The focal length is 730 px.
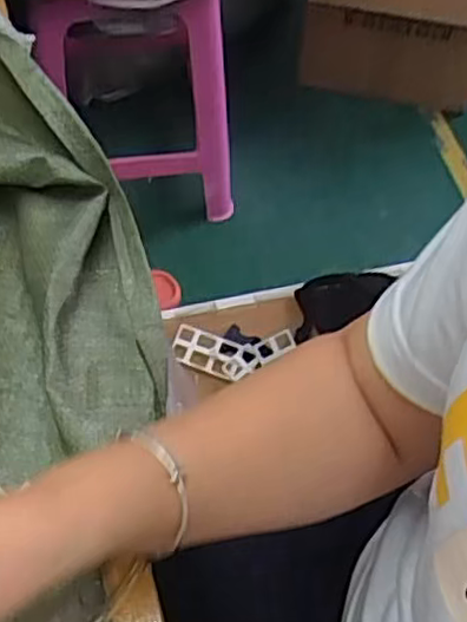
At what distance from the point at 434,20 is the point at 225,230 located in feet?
1.675

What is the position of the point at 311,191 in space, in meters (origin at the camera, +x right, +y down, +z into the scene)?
(0.148, -0.223, 1.568)

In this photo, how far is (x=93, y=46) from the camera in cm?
155.2

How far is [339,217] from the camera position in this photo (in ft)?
5.064

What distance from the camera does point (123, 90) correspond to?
5.567 feet

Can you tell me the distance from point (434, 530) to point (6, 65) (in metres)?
0.421

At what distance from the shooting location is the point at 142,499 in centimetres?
31.6

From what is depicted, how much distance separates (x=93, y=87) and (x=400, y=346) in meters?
1.448

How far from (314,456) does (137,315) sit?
16.4 cm

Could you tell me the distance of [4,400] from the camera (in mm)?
476

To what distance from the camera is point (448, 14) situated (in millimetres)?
1496

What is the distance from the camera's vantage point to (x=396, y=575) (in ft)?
1.382

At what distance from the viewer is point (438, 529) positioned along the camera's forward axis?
0.961ft

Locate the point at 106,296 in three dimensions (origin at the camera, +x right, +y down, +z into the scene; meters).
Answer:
(-0.087, -0.008, 0.504)

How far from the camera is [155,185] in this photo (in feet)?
4.619

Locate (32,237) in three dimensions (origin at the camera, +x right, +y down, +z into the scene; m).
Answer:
(-0.139, -0.049, 0.508)

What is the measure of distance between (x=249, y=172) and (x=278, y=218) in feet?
0.410
